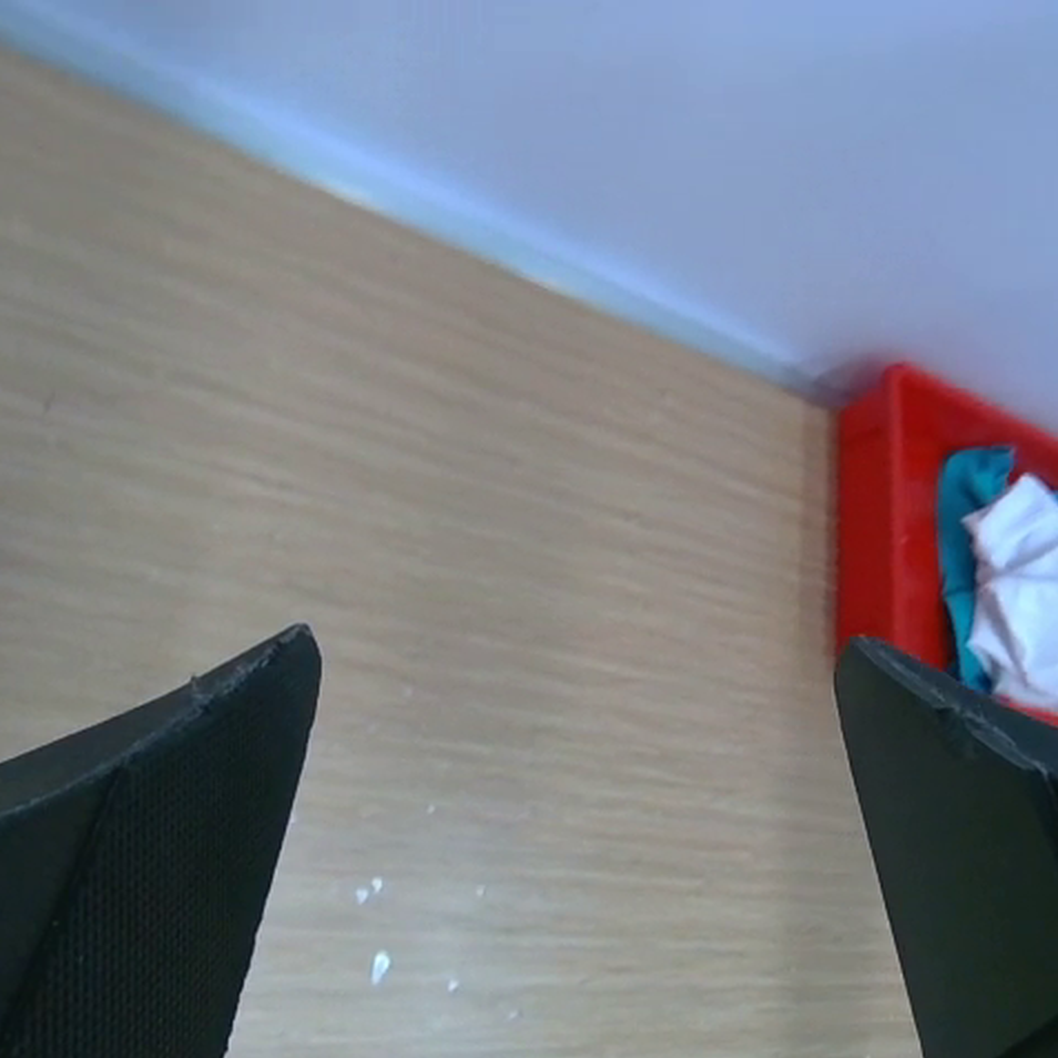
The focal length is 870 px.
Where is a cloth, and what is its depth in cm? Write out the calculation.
Location: (979, 473)
Endpoints: (1008, 449), (1045, 706)
Span in the image = sqrt((1045 - 1008)^2 + (706 - 449)^2) = 260 px
Physical span: about 25.1 cm
Depth = focal length * physical span / span in the image = 870 * 25.1 / 260 = 84.0 cm
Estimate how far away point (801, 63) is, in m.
0.501
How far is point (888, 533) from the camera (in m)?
0.713
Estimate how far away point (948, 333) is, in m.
0.738
